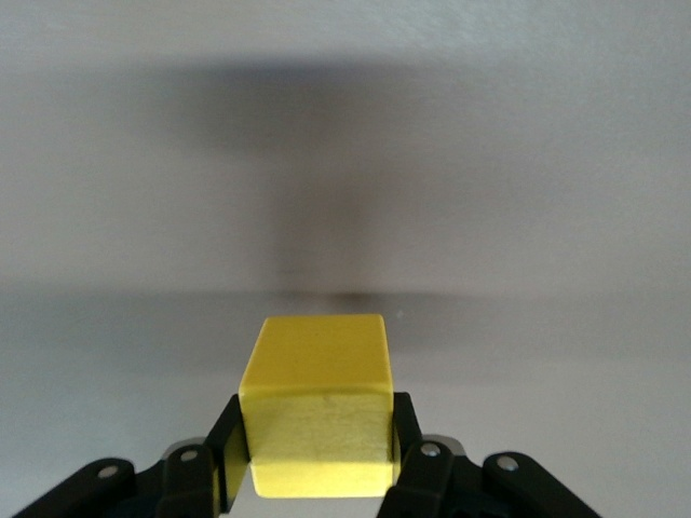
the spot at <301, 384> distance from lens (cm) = 13.0
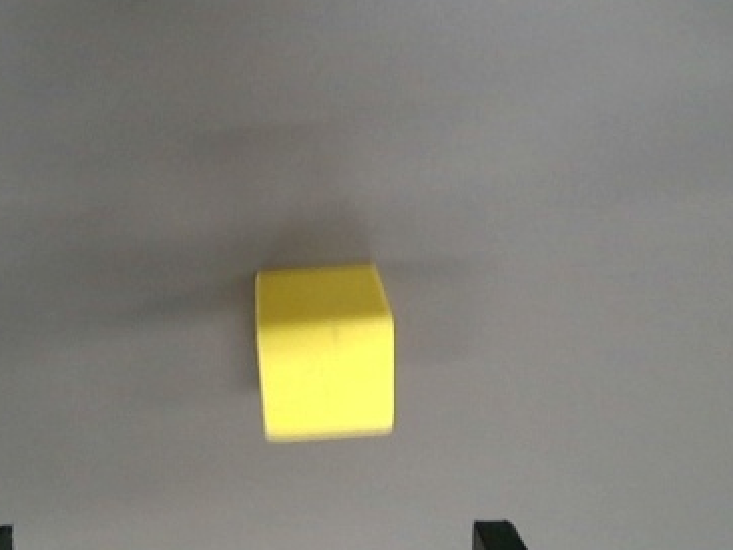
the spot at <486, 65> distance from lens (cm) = 29.0
